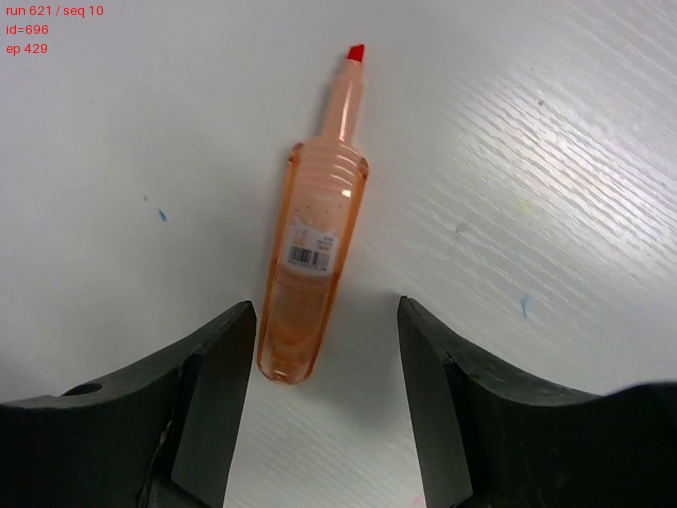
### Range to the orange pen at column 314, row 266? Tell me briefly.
Maybe 140 mm.

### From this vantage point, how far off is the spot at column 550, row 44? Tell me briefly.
136 mm or so.

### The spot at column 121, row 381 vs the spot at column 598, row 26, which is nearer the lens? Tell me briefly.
The spot at column 121, row 381 is nearer.

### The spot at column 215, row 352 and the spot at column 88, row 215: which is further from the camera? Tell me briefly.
The farther one is the spot at column 88, row 215.

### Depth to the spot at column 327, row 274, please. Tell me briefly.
Its depth is about 143 mm.

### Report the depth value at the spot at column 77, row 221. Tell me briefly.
I'd say 157 mm.

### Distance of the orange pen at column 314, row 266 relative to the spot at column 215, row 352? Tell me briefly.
Somewhere around 48 mm.

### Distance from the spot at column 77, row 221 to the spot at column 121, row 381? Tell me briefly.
Close to 104 mm.

